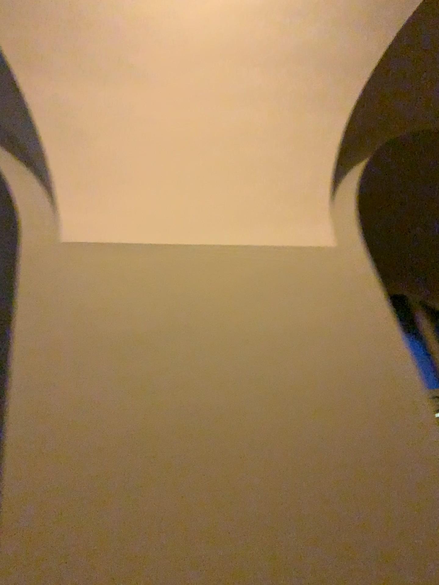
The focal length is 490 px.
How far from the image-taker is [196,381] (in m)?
1.79

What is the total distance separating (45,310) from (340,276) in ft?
4.30

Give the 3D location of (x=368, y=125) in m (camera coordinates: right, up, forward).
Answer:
(0.93, 1.00, 3.03)

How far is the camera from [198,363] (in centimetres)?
183

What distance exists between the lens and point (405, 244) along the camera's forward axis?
4.03 meters

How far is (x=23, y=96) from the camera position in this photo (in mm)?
2170

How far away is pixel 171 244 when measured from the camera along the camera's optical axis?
216 cm

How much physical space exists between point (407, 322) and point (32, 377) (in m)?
3.48

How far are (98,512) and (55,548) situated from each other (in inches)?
5.8

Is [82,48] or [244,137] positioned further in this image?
[244,137]

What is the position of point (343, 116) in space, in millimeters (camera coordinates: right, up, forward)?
(673, 919, 2629)

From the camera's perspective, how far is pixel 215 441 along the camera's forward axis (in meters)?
1.67

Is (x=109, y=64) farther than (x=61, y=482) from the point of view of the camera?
Yes

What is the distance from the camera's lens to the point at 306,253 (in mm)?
2316

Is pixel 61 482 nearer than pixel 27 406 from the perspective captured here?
Yes

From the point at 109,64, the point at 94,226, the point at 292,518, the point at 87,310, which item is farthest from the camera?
the point at 109,64

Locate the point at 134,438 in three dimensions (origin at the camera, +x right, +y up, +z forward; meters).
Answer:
(-0.28, -0.50, 1.61)

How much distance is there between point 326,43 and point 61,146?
1468mm

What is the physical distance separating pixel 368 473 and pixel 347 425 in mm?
179

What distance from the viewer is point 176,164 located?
91.9 inches

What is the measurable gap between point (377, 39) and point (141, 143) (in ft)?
4.65

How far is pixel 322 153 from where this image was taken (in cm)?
259

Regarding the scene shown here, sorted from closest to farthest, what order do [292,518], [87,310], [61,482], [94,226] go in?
[61,482], [292,518], [87,310], [94,226]
